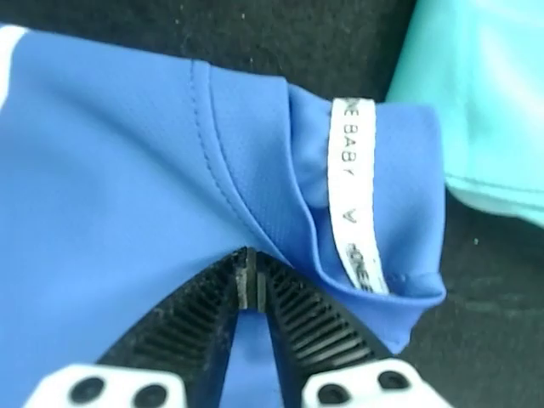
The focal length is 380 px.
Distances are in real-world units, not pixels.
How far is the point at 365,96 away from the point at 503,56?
4.0 cm

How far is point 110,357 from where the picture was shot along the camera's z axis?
83mm

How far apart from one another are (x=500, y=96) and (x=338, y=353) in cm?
7.8

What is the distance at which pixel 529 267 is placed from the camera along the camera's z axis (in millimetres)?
141

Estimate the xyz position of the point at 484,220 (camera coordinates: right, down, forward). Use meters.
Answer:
(0.072, 0.006, 0.137)

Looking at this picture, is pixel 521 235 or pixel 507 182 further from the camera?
pixel 521 235

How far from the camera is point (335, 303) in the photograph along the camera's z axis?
10.3 cm

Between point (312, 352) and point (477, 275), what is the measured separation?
8.4cm

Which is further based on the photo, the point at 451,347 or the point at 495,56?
the point at 451,347

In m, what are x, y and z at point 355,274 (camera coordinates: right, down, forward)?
(0.024, 0.022, 0.120)

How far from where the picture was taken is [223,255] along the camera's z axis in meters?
0.13

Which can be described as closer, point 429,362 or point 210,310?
point 210,310

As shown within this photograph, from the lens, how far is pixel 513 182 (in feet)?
0.34

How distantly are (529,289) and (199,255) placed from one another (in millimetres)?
122

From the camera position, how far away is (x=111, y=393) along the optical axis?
7.1cm

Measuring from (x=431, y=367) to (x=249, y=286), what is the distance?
0.08 meters

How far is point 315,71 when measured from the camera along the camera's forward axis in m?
0.12

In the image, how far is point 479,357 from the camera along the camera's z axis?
148 millimetres

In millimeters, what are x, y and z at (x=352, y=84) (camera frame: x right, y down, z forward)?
(23, -39, 125)

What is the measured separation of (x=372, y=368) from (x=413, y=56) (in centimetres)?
8.6

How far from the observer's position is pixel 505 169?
0.10m
